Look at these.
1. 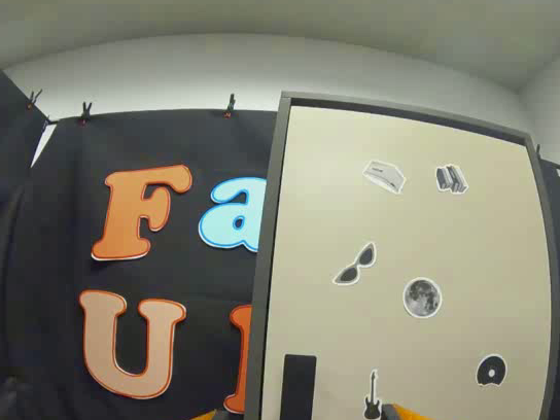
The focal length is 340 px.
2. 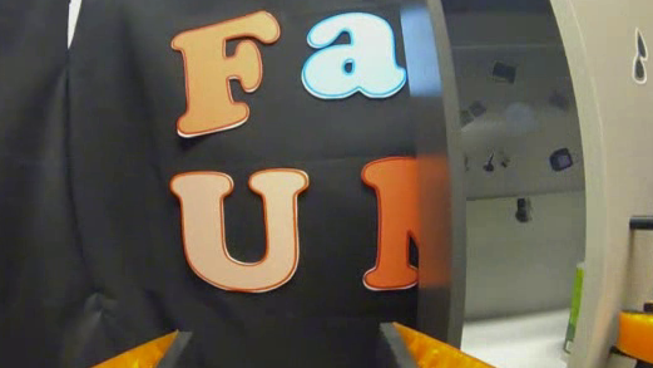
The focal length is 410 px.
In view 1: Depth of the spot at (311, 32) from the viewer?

About 158.0 centimetres.

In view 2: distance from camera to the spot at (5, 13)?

About 63.9 centimetres.

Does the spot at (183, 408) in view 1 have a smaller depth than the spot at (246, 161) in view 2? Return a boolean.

True

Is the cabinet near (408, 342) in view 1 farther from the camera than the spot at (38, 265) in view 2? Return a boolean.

False

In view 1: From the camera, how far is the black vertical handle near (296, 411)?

About 26.6 centimetres.

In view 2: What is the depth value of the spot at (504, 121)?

About 65.6 centimetres.

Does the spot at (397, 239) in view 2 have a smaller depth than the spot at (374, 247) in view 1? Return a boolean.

False

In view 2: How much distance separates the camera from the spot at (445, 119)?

About 37.3 centimetres.

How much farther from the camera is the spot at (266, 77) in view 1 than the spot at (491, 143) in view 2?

69.7 centimetres.

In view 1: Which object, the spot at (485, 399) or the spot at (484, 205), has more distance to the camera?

The spot at (484, 205).

